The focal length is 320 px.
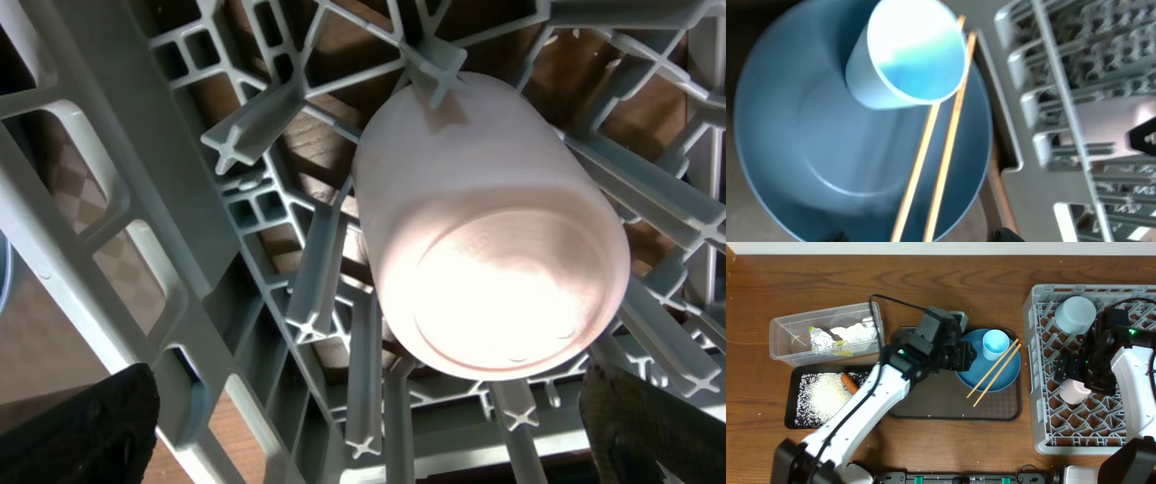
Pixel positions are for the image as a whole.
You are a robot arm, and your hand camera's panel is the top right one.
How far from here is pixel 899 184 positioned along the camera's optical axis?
0.28 metres

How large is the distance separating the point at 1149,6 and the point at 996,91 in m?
0.39

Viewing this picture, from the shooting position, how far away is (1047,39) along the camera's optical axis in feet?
0.88

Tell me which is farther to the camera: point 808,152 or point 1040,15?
point 1040,15

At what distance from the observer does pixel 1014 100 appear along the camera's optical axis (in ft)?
1.01

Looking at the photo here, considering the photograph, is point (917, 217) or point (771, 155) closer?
point (771, 155)

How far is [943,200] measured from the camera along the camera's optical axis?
269 mm

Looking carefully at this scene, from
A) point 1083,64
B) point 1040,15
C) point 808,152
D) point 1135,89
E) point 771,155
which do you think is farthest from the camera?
point 1135,89

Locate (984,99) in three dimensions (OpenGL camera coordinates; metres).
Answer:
(0.038, 0.019, -0.285)

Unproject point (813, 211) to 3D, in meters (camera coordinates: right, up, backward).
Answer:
(-0.097, -0.069, -0.232)

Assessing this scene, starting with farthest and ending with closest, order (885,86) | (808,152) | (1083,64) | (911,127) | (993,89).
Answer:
(1083,64) > (993,89) > (911,127) > (808,152) > (885,86)

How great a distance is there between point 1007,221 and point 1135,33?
0.37 m

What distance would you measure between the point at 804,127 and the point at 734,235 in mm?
92

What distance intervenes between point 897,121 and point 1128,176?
29.0cm

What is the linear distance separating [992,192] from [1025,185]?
3.6 centimetres

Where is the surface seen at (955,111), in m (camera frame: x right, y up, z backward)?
(0.011, 0.008, -0.258)

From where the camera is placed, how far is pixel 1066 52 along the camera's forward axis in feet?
1.32

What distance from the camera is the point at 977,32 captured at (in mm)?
317

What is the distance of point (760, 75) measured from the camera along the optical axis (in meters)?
0.20

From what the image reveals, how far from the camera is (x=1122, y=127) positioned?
0.32 meters

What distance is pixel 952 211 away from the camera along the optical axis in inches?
10.21

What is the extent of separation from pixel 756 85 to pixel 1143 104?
1.117ft
